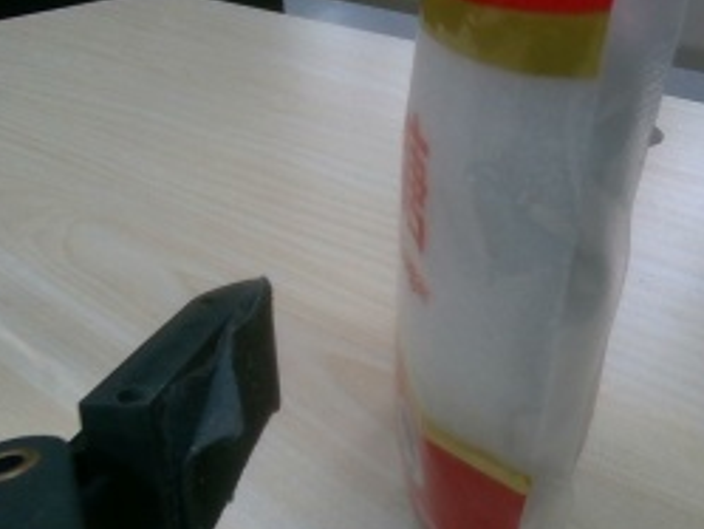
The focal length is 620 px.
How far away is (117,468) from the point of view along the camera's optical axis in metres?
0.070

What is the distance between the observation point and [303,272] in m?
0.274

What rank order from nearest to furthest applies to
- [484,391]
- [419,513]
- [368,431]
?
[484,391], [419,513], [368,431]

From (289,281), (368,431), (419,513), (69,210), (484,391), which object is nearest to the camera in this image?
(484,391)

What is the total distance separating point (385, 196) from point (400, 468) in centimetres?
16.6

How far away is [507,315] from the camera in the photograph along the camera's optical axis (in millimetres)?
98

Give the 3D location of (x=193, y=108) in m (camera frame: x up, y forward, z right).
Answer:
(0.105, 0.436, -0.104)

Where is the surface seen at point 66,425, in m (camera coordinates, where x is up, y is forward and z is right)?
(-0.053, 0.217, -0.092)

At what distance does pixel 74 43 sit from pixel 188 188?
31.1 centimetres

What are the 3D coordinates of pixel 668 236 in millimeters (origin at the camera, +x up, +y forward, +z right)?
(13, 271, 149)

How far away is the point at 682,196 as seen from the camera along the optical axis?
0.976ft

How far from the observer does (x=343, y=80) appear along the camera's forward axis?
46.3 cm

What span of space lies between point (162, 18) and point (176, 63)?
147 mm

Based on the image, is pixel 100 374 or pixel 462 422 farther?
pixel 100 374

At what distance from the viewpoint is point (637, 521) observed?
162 mm

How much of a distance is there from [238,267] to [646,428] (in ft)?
0.590

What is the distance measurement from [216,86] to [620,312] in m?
0.348

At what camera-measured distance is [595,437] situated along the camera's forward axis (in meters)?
0.186

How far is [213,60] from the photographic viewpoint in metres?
0.518

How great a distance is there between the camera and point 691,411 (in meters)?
0.189

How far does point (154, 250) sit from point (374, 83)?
227 millimetres

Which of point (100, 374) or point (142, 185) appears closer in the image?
point (100, 374)

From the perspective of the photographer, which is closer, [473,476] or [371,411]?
[473,476]
